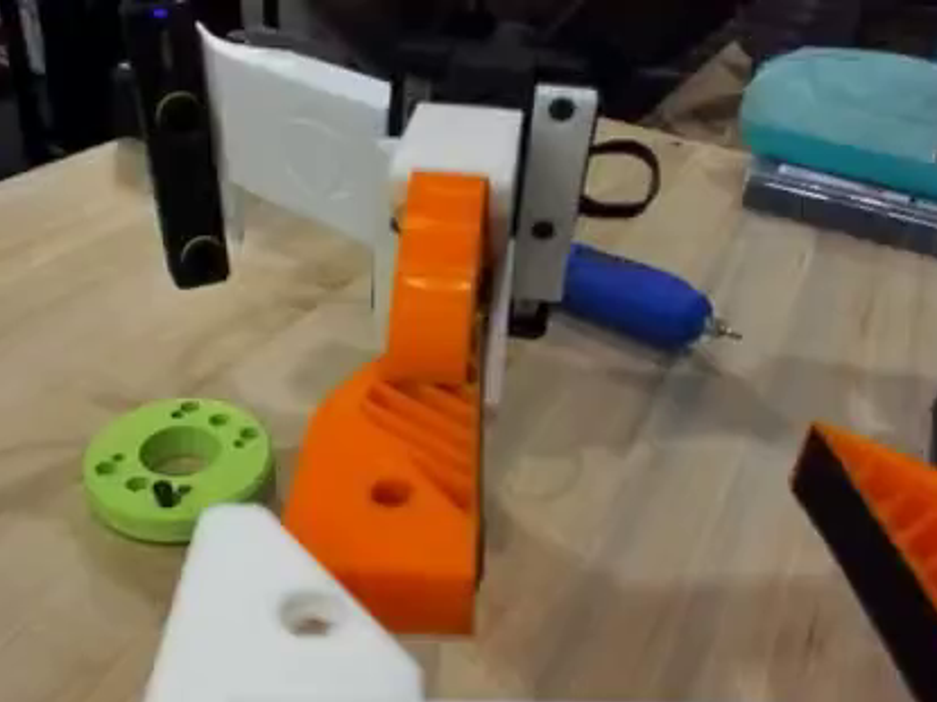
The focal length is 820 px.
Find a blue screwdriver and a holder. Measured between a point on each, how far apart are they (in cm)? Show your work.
Blue screwdriver: pixel (630, 295), depth ≈ 53.5 cm
Holder: pixel (268, 657), depth ≈ 10.3 cm
Difference across the image ≈ 19.0 cm
Depth difference = 53.5 - 10.3 = 43.2 cm
Straight-line distance = sqrt(difference across the image^2 + depth difference^2) = sqrt(19.0^2 + 43.2^2) = 47.2 cm
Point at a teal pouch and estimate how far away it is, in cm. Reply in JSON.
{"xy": [890, 125], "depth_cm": 74.0}
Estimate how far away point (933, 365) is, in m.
0.570
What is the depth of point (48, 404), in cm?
45.0
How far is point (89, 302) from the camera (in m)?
0.536
